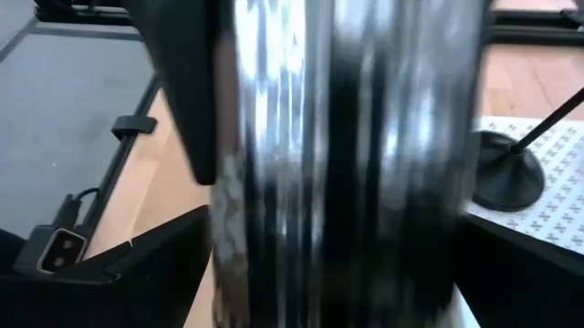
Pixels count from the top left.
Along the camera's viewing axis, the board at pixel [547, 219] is 20 cm out.
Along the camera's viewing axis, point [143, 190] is 36 cm out.
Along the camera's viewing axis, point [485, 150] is 21 cm out.
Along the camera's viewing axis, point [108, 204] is 35 cm out.
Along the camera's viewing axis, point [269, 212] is 6 cm out.
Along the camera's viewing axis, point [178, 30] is 6 cm out.
